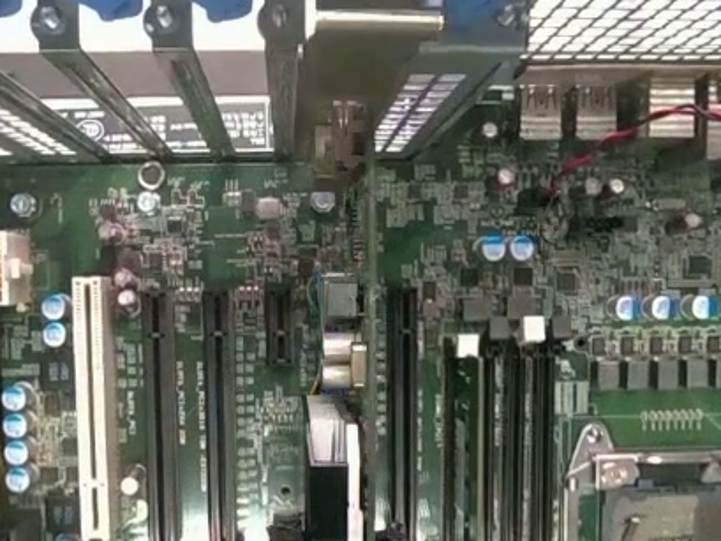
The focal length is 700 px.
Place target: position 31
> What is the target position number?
Position 31
> is the green motherboard at pixel (591, 307) nearer to camera compared to pixel (557, 32)
Answer yes or no.
No.
> What depth would a depth sensor at the camera report for pixel (194, 452)?
22.8 cm.
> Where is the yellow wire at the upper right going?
The wire at the upper right is red, not yellow, and it runs past the metal ports down toward the board.
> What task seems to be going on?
It looks like someone is inspecting or working on the inside of an open computer.
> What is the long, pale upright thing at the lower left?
It is a white expansion card slot.
